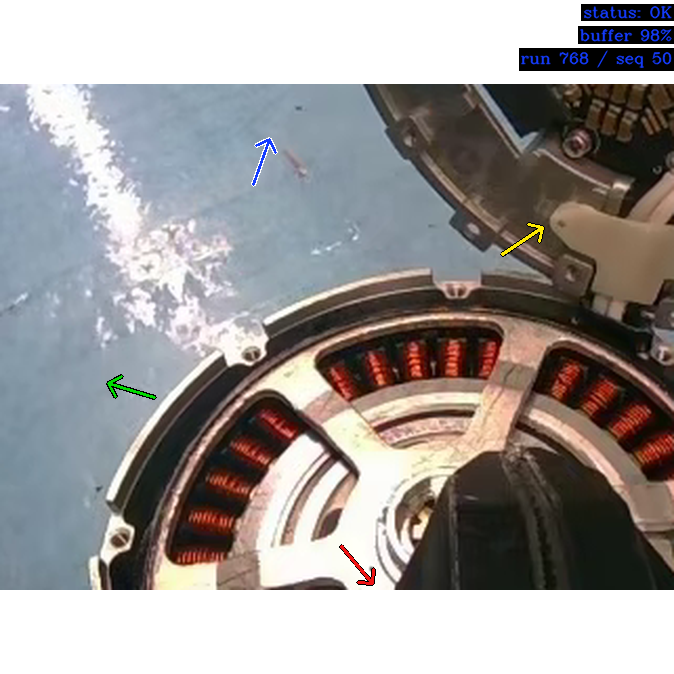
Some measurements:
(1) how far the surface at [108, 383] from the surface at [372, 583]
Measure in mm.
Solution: 94
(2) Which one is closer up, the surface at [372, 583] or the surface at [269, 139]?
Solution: surface at [372, 583]
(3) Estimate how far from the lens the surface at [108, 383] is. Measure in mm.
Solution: 182
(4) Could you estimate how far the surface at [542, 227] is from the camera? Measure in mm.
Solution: 127
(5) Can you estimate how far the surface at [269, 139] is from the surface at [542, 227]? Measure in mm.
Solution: 114
